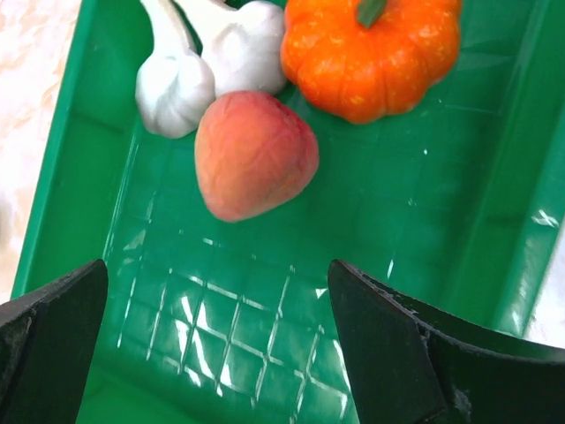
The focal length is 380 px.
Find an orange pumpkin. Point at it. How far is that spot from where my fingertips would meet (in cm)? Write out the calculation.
Where the fingertips would meet: at (217, 267), depth ≈ 14.9 cm
Orange pumpkin: at (370, 49), depth ≈ 16.2 cm
Ahead = object depth - fingertip depth = 16.2 - 14.9 = 1.3 cm
Right of the fingertips ≈ 6.5 cm
Down from the fingertips ≈ -9.1 cm
Total distance = sqrt(ahead^2 + right^2 + down^2) = sqrt(1.3^2 + 6.5^2 + (-9.1)^2) = 11.3 cm
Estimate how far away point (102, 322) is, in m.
0.28
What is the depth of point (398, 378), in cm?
8.9
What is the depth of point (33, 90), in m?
0.32
